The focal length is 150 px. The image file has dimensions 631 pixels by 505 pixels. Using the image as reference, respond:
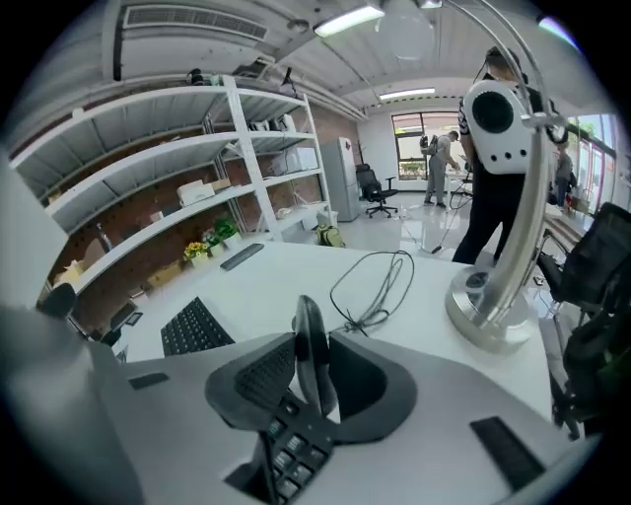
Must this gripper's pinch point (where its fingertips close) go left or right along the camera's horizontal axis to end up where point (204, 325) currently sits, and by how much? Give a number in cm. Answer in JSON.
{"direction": "left", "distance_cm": 19.8}

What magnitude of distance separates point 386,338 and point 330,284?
14.8cm

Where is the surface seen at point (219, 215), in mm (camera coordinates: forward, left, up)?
(1469, 1027, 497)

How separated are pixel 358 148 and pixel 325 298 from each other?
17.931ft

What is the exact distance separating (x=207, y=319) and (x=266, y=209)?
3.680 ft

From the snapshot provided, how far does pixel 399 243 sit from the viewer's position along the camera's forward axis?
190.4cm

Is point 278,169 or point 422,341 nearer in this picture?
point 422,341

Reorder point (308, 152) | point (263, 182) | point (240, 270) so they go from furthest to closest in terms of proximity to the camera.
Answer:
point (308, 152) → point (263, 182) → point (240, 270)

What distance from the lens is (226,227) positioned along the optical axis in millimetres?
1053

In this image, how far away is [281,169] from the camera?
1.589 meters

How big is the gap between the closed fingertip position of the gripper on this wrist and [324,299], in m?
0.165

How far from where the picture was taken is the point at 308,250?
459 mm

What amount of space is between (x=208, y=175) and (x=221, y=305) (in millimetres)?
1645

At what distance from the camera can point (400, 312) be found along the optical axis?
0.202 meters

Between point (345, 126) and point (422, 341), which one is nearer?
point (422, 341)

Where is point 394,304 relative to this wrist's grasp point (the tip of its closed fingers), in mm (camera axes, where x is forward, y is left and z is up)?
(110, -138, -17)

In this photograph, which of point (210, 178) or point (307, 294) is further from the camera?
point (210, 178)

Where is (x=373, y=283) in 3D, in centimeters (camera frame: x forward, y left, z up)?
(27.1, -11.4, -4.4)

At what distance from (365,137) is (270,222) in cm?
510.5

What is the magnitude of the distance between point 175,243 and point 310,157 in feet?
5.583

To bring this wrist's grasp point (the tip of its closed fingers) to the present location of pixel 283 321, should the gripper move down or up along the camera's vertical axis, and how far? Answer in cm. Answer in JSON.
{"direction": "down", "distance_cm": 5.0}

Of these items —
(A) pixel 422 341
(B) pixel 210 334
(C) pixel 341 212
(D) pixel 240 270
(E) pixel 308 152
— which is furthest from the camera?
(C) pixel 341 212

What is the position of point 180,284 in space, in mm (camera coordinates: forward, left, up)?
(880, 955, -174)

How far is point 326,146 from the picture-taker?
2.283 metres

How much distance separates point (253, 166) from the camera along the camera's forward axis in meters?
1.035

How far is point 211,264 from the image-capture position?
1023mm

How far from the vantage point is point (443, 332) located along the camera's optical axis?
15.2 centimetres
